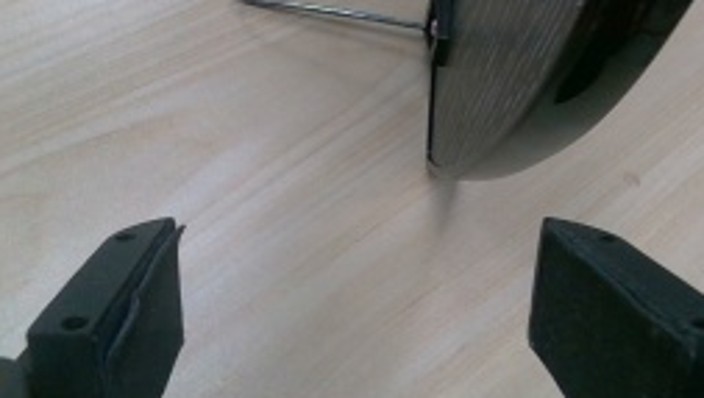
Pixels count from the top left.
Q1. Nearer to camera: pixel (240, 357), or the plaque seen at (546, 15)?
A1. It's the plaque seen at (546, 15).

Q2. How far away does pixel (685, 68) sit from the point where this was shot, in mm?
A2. It's about 258 mm away.

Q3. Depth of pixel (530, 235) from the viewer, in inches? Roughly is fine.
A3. The camera is 8 in from pixel (530, 235).

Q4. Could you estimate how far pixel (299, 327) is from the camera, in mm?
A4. That's 166 mm.

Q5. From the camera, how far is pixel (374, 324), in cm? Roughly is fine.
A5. I'd estimate 17 cm.

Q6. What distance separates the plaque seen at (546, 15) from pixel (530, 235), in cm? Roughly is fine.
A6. I'd say 12 cm.

